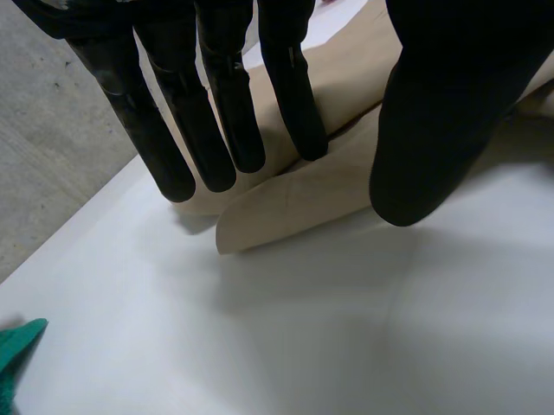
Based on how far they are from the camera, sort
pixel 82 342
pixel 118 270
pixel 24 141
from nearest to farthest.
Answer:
1. pixel 82 342
2. pixel 118 270
3. pixel 24 141

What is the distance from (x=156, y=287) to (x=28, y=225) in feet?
1.342

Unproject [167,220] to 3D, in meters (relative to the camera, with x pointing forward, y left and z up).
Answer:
(0.261, 0.085, -0.008)

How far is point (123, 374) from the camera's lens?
0.155 m

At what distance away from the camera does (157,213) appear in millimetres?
287

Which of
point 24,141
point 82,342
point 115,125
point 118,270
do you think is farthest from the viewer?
point 115,125

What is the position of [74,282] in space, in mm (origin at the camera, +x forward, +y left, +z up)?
(279, 168, -60)

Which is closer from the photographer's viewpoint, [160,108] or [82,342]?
[82,342]

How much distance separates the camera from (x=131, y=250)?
0.258 meters

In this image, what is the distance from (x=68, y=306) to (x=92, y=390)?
0.364 ft

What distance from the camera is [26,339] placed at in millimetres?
225

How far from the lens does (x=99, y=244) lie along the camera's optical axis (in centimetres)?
31.5

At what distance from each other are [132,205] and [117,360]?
21.3cm

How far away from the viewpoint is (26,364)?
217mm

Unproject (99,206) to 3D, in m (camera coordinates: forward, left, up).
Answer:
(0.447, 0.235, 0.006)

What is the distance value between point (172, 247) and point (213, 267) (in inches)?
2.09

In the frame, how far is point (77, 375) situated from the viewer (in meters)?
0.175

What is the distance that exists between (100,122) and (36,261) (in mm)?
245

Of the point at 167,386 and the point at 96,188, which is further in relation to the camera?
the point at 96,188

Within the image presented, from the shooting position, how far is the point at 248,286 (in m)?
0.159

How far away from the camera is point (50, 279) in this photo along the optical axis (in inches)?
12.84

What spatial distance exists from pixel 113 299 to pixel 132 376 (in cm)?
7.7

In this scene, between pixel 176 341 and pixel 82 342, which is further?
pixel 82 342
